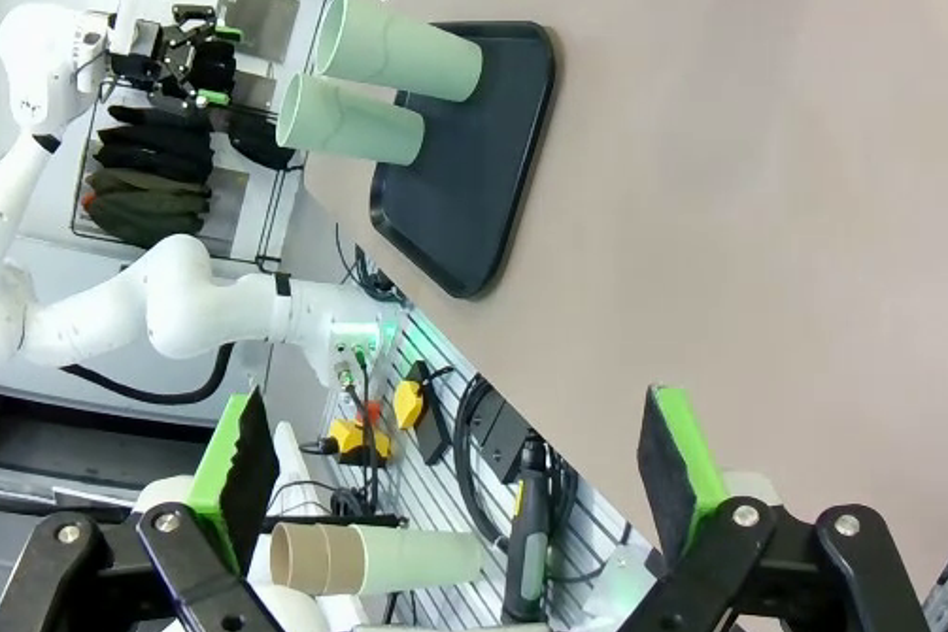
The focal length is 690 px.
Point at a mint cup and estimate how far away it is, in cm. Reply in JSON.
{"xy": [374, 46], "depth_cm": 63.3}
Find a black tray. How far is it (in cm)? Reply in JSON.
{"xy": [446, 210], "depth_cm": 71.1}
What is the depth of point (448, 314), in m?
0.668
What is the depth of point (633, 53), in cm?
49.1
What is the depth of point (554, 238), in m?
0.542
